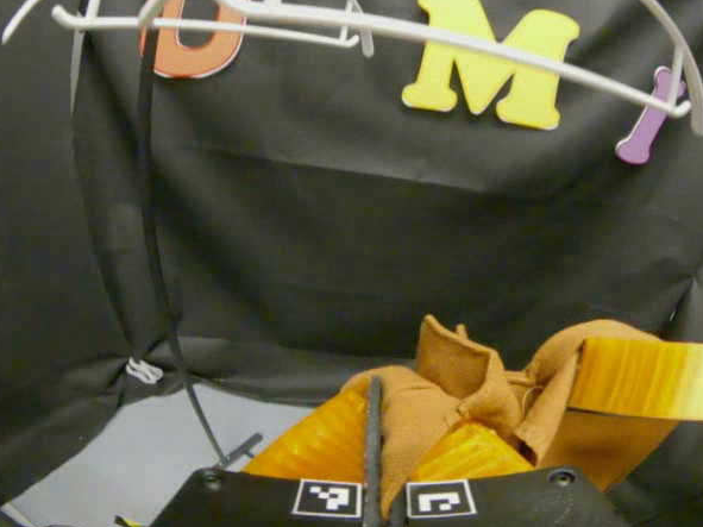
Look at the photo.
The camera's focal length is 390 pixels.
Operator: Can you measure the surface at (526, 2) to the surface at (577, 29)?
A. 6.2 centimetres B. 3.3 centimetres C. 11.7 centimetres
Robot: C. 11.7 centimetres
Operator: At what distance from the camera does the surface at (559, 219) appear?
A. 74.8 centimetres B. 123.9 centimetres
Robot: A. 74.8 centimetres
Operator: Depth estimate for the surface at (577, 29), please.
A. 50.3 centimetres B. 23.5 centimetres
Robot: A. 50.3 centimetres
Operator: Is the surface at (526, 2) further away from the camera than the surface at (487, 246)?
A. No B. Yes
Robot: A. No
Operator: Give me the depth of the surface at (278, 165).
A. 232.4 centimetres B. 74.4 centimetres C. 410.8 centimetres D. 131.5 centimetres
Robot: B. 74.4 centimetres
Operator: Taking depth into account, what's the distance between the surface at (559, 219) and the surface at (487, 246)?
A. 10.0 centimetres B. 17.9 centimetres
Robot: B. 17.9 centimetres
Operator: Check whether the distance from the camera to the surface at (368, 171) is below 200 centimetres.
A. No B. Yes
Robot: B. Yes
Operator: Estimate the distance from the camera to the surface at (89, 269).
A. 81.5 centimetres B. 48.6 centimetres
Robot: A. 81.5 centimetres
